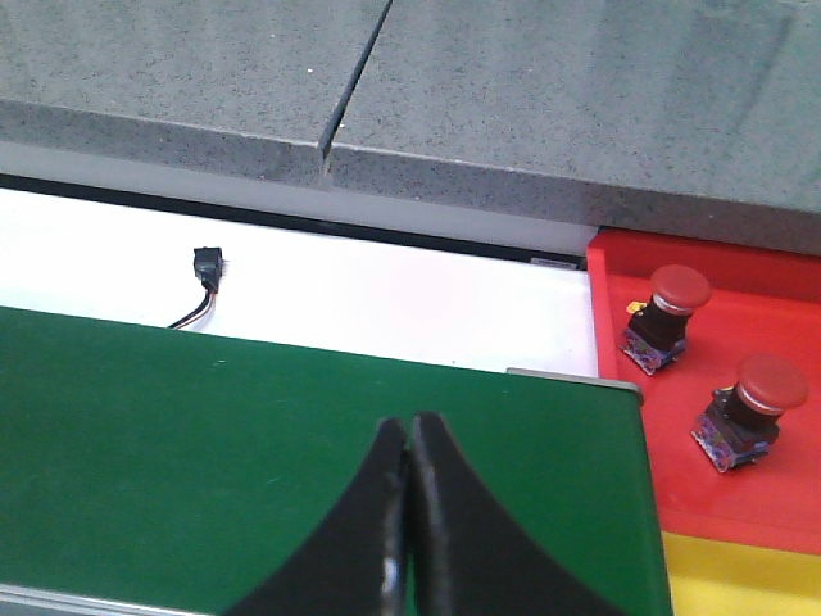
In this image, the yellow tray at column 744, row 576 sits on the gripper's right.
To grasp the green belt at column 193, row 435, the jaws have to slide left.
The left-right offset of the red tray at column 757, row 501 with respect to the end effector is 20.9 cm right.
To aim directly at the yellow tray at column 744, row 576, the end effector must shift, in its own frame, down.
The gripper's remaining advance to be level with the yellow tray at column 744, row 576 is 17.7 cm.
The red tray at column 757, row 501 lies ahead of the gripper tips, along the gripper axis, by 22.3 cm.
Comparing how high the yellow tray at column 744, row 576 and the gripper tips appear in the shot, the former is lower.
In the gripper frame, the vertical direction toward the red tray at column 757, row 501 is down.
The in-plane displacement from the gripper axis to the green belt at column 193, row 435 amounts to 11.2 cm left and 11.0 cm down.
